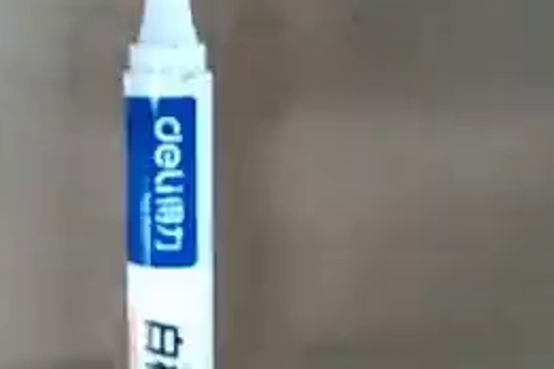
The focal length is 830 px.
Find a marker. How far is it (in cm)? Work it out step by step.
Pixel: (166, 83)
Edge pixels: (128, 295), (213, 294)
Size in pixels = sqrt((213 - 128)^2 + (295 - 294)^2) = 85 px
Real size ≈ 1.4 cm
Distance from the camera = focal length * real size / size in pixels = 830 * 1.4 / 85 = 13.7 cm
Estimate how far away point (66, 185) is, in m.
0.175
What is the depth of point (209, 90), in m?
0.133
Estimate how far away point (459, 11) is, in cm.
16.7
